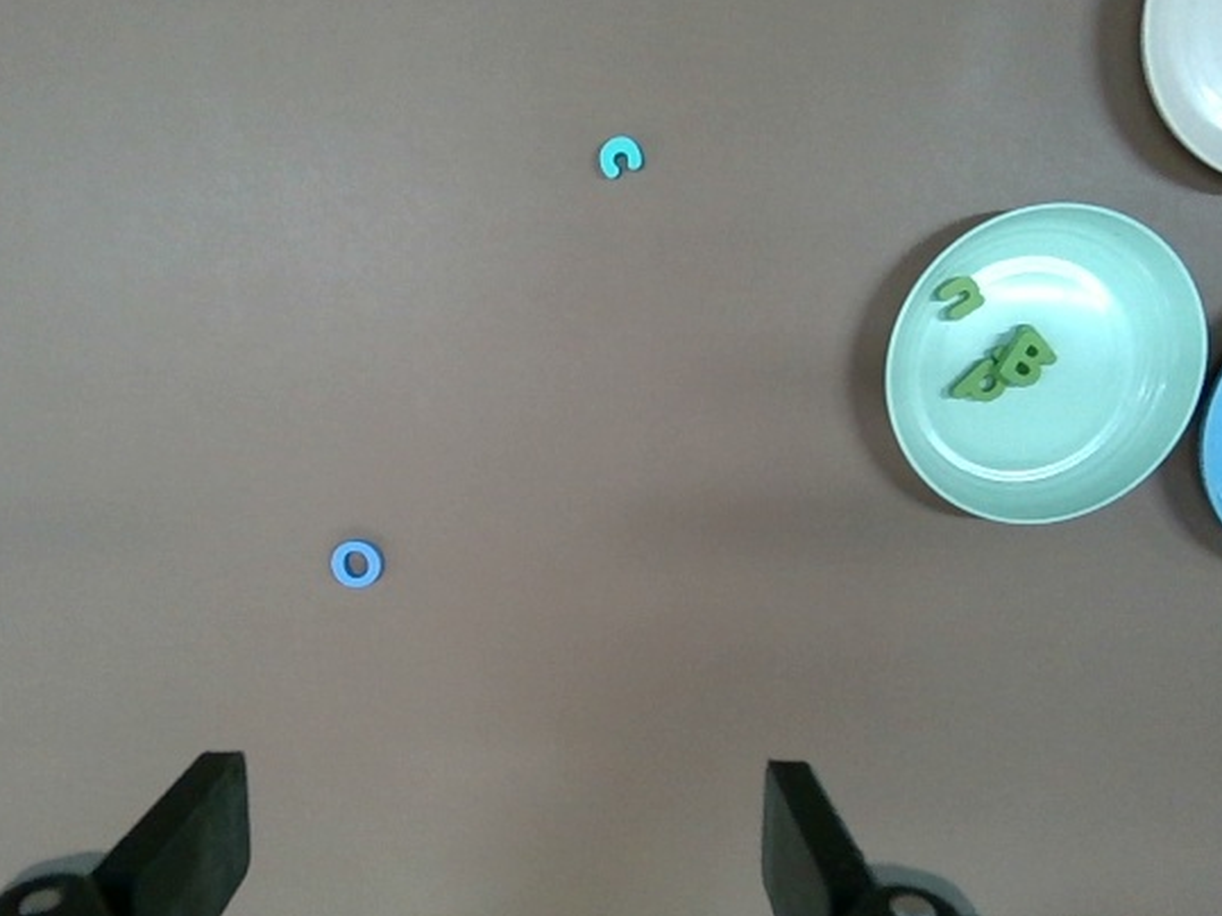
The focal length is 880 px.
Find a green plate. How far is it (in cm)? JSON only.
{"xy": [1066, 431], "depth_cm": 56.8}
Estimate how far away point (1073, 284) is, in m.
0.55
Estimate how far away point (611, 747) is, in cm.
62.3
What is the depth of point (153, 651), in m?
0.61
